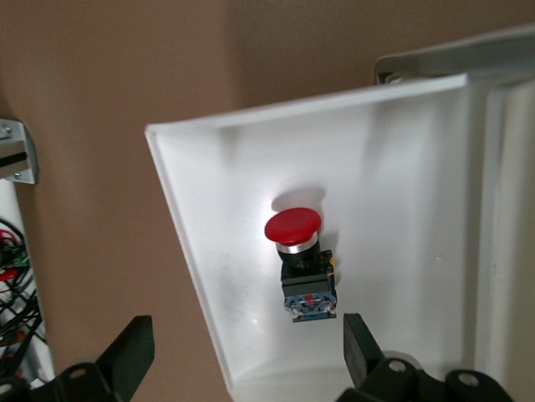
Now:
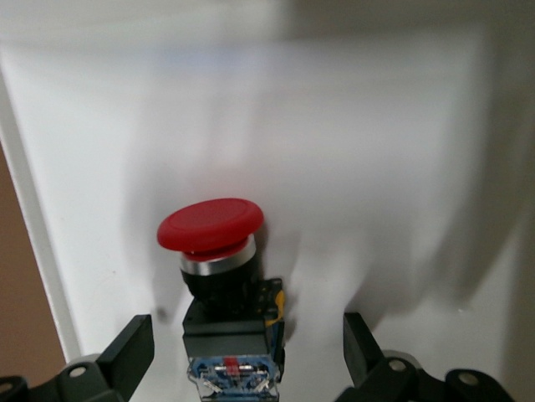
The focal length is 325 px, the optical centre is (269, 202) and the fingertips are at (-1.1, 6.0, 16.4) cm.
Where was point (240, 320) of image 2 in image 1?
[313, 275]
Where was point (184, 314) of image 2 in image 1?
[280, 273]
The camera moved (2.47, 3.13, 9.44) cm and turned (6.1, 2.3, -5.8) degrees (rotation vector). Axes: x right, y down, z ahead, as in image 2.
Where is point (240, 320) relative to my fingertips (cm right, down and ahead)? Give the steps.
In image 1: (313, 275)
Lens distortion: small
With the camera's turn undone = (313, 275) rotated by (-6.1, -2.3, 5.8) degrees = (291, 316)
Parallax in x = 291 - 240 = 51 px
Pixels from centre = 291 - 269 = 22 px
Depth = (focal length * move right - pixels from centre * move ahead) / parallax = (325 * 2.47 - 22 * 9.44) / 51 = (802.75 - 207.68) / 51 = 595.07 / 51 = 11.7 cm
Right of the camera = (x - centre x) * depth / focal length = (240 - 269) * 11.7 / 325 = -1.0 cm
Down from the camera = (y - centre y) * depth / focal length = (320 - 202) * 11.7 / 325 = 4.2 cm
From the fingertips = (right, down, depth) - fingertips = (-1.0, 4.2, 11.7) - (-1.1, 6.0, 16.4) = (0.1, -1.8, -4.7) cm
Between the fingers? no
